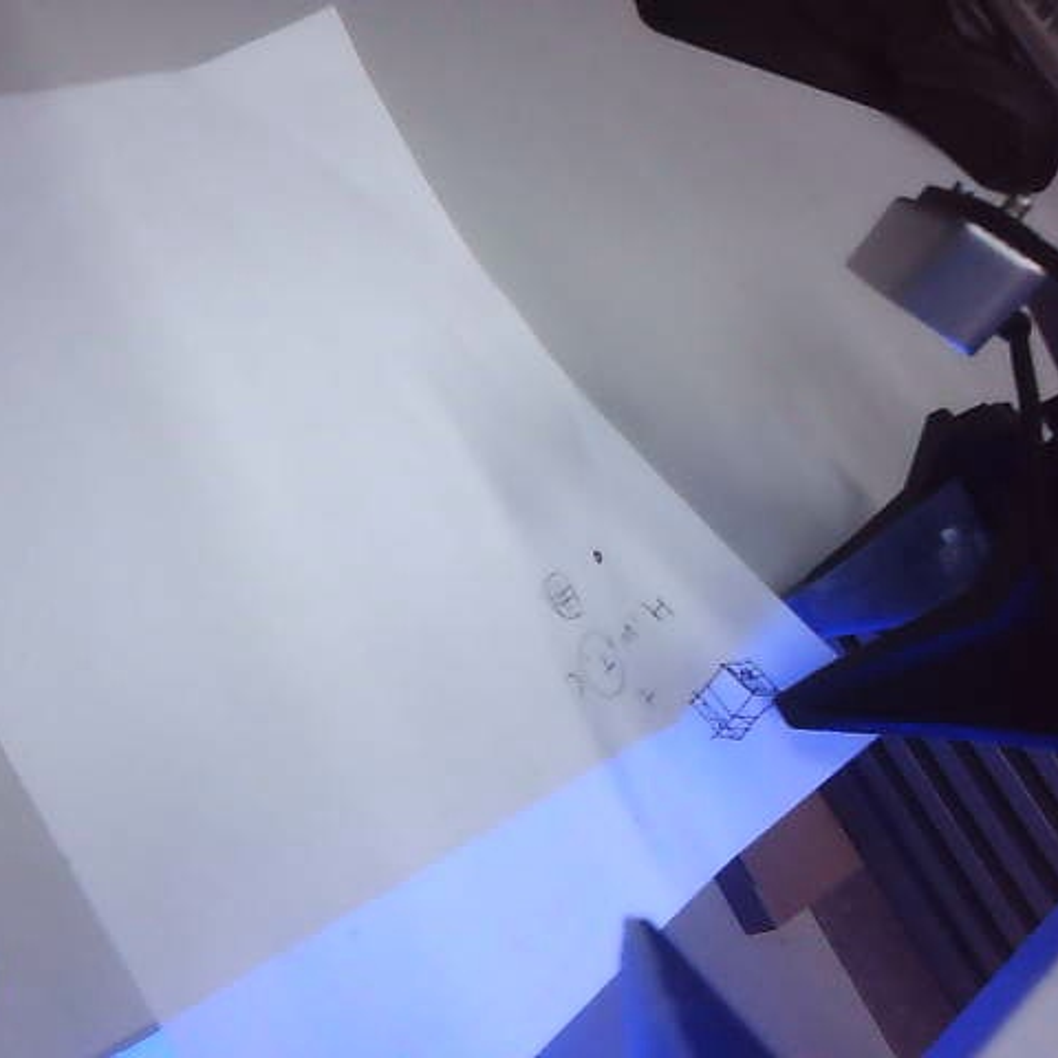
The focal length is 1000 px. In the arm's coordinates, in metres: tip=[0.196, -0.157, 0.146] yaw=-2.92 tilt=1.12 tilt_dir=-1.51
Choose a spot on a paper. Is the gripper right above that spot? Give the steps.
Paper: pixel (294, 578)
Spot straight below the gripper: below the picture
Error right in the picture ~ 0.023 m
Error up in the picture ~ 0.111 m
Picture right, in the arm's axes = (cos(yaw), sin(yaw)) = (cos(-2.92), sin(-2.92)) = (-0.976, -0.220)
Picture up, in the arm's axes = (-sin(yaw), cos(yaw)) = (0.220, -0.976)
Move = error right * picture right + error up * picture up = 0.023 * (-0.976, -0.220) + 0.111 * (0.220, -0.976) = (0.002, -0.113) m
New position = tip + move = (0.196, -0.157) + (0.002, -0.113) = (0.198, -0.270) m
Length of the move = sqrt(0.002**2 + (-0.113)**2) = 0.113 m
Lined up (within 0.02 m)? 0.113 >= 0.02, so no
